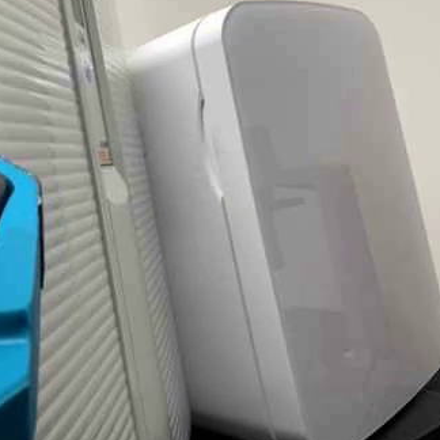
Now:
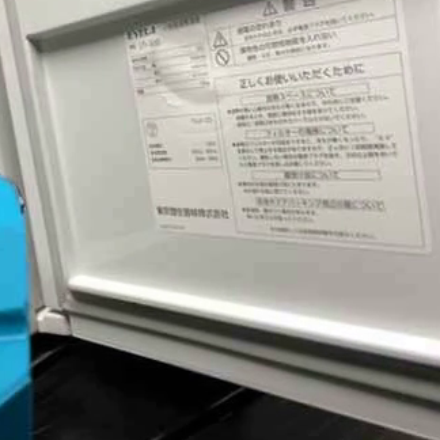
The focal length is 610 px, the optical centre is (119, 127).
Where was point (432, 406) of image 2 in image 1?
out of view
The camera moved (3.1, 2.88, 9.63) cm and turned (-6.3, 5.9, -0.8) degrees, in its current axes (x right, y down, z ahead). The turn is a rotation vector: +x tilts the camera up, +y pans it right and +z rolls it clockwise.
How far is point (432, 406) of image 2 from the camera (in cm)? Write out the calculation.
In image 1: out of view, so can't triangulate
Depth ≈ 26.6 cm
